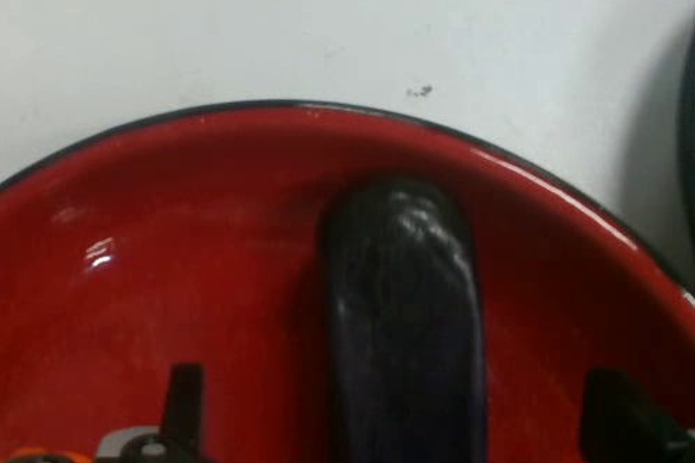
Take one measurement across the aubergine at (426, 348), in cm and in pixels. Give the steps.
True size ≈ 3.6 cm
Opposite edges: (330, 355), (483, 344)
Size in pixels = √((483 - 330)² + (355 - 344)²) = 153 px
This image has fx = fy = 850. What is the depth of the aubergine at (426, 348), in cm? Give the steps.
Distance = focal length · true size / size in pixels = 850 · 3.6 / 153 = 20.0 cm
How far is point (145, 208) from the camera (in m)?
0.25
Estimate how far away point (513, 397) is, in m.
0.23
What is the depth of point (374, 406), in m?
0.20
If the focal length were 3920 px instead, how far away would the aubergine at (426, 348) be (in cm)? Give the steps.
Distance = focal length · true size / size in pixels = 3920 · 3.6 / 153 = 92.2 cm
